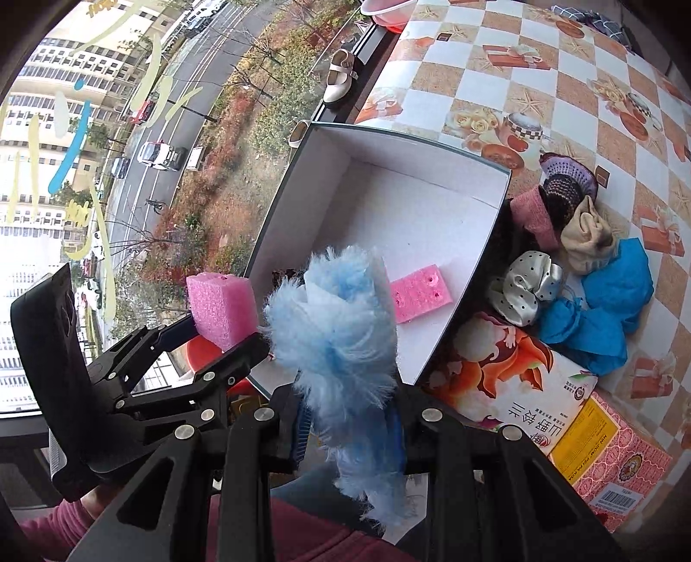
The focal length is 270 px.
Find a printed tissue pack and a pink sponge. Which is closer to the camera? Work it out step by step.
Printed tissue pack: pixel (497, 375), depth: about 19.1 cm
Pink sponge: pixel (421, 291), depth: about 26.6 cm
Depths: 19.1 < 26.6
Closer: printed tissue pack
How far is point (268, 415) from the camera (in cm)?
7.6
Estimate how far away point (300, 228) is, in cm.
31.2
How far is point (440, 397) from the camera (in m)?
0.215
